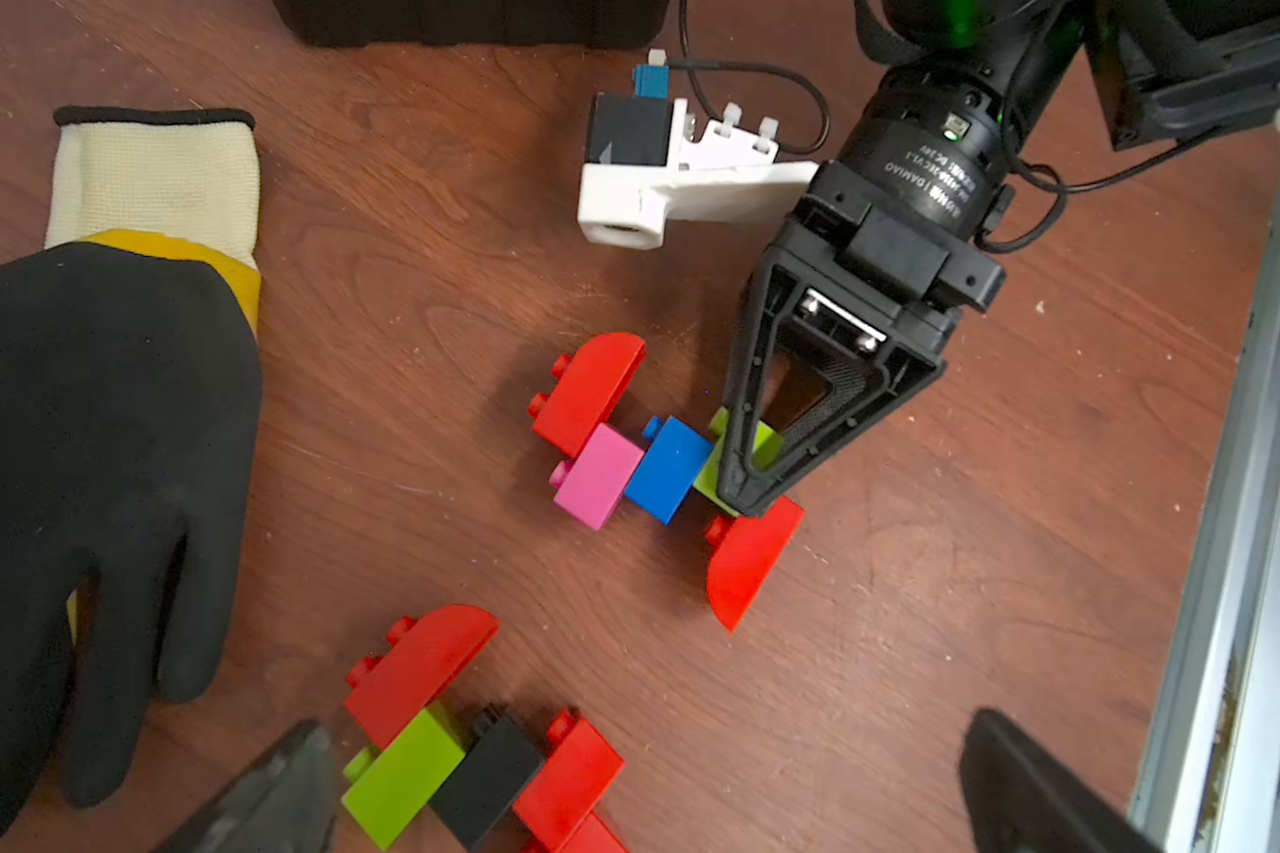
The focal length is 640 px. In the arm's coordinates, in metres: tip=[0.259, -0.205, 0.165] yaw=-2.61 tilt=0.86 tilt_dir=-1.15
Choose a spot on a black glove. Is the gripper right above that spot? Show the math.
Black glove: pixel (32, 455)
Spot straight below the gripper: (601, 682)
Offset right in the picture ≈ -0.198 m
Offset up in the picture ≈ 0.069 m
Picture right, in the arm's axes = (cos(yaw), sin(yaw)) = (cos(-2.61), sin(-2.61)) = (-0.862, -0.507)
Picture up, in the arm's axes = (-sin(yaw), cos(yaw)) = (0.507, -0.862)
Move = offset right × picture right + offset up × picture up = -0.198 × (-0.862, -0.507) + 0.069 × (0.507, -0.862) = (0.206, 0.041) m
Goal = tip + move = (0.259, -0.205) + (0.206, 0.041) = (0.465, -0.164) m
Distance to move = √(0.206² + 0.041²) = 0.210 m
Lined up (within 0.02 m)? 0.210 ≥ 0.02, so no
